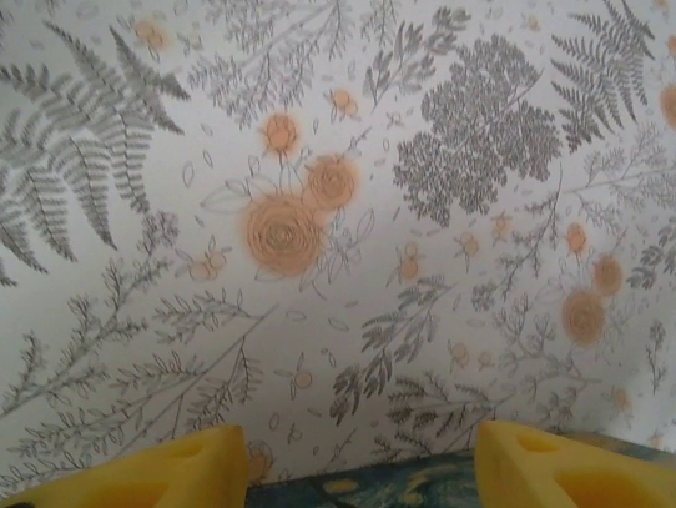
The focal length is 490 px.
<question>pixel (593, 95) vs pixel (361, 195), which is further away
Options: pixel (361, 195) | pixel (593, 95)</question>
<answer>pixel (593, 95)</answer>
<question>What depth does the camera see pixel (5, 261) at?
Options: 0.130 meters | 0.217 meters</question>
<answer>0.217 meters</answer>
<question>Check: pixel (624, 377) nearer than 0.2 meters to camera?
Options: Yes | No</question>
<answer>No</answer>
<question>depth of pixel (596, 23) relative to pixel (262, 280), how much more
Options: 0.058 meters | 0.126 meters</question>
<answer>0.126 meters</answer>
